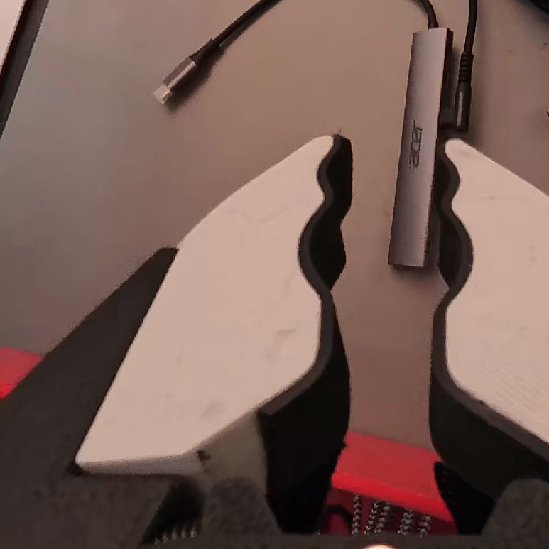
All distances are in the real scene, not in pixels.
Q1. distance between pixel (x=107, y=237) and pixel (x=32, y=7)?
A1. 15.5 centimeters

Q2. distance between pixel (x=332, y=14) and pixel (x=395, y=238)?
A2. 13.1 centimeters

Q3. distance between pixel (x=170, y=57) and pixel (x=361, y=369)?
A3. 20.3 centimeters

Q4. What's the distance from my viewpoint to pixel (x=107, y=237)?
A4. 33.9 centimeters

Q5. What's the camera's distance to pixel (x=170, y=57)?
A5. 33.1 centimeters

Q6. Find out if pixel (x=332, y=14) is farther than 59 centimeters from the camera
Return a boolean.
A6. false

